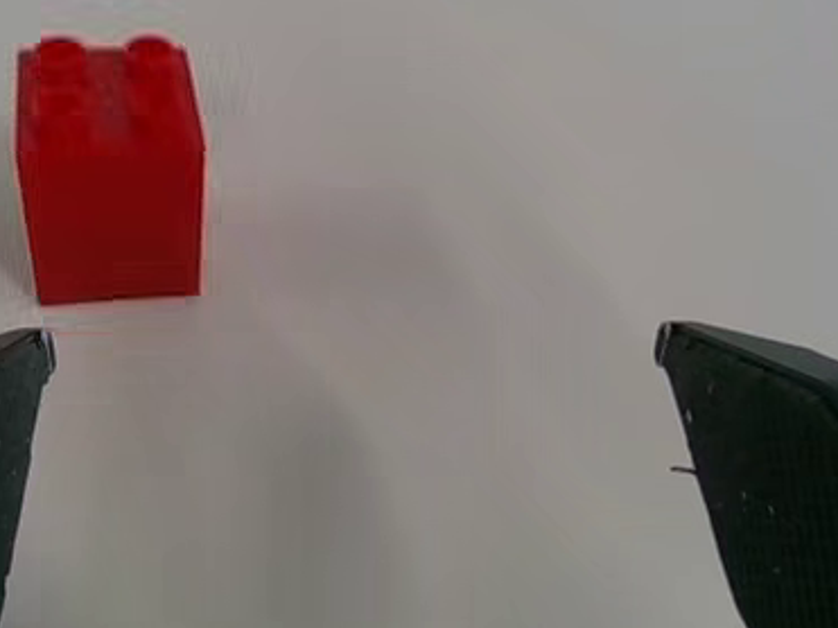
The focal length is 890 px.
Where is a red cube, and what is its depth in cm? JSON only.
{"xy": [111, 136], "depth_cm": 13.8}
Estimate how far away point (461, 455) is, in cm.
15.2
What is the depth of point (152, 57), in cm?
14.6
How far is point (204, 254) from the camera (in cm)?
17.1
